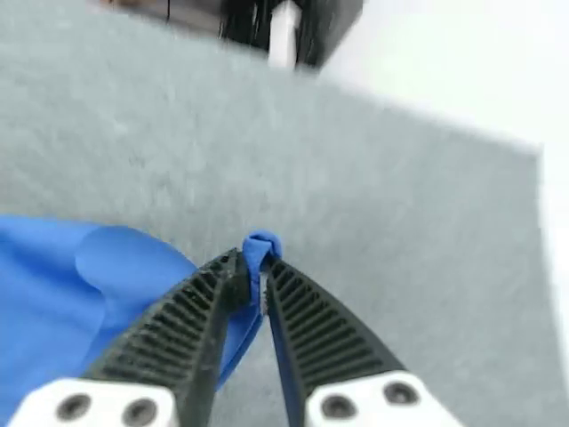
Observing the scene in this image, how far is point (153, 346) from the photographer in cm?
9.1

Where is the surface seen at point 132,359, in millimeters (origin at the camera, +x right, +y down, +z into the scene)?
(-32, 32, 86)

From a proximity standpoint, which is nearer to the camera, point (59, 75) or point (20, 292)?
point (20, 292)

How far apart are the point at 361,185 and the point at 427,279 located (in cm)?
10.7

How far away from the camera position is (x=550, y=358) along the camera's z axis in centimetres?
39.8

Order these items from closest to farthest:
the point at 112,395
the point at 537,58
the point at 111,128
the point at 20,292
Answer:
1. the point at 112,395
2. the point at 20,292
3. the point at 111,128
4. the point at 537,58

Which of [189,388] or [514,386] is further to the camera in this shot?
[514,386]

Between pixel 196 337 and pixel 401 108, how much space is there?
398 millimetres

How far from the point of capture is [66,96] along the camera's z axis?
12.26 inches

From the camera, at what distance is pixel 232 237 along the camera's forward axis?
32.2 centimetres

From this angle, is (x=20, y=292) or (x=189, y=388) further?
(x=20, y=292)

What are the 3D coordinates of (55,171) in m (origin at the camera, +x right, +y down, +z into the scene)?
(-0.162, -0.026, 0.292)

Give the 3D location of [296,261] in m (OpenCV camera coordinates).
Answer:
(0.013, 0.045, 0.337)

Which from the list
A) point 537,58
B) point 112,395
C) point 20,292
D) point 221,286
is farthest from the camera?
point 537,58

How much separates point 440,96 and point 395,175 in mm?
315

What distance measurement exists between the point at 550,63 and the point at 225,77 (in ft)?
1.305

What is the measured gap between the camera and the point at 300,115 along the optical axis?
38.6cm

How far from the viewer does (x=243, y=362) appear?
0.960ft

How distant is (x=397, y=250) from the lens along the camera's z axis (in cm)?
37.7

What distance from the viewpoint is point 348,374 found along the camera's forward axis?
85 mm

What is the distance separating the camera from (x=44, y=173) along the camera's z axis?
28.9 centimetres

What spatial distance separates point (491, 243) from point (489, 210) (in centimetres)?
3.7

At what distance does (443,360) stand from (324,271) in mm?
132
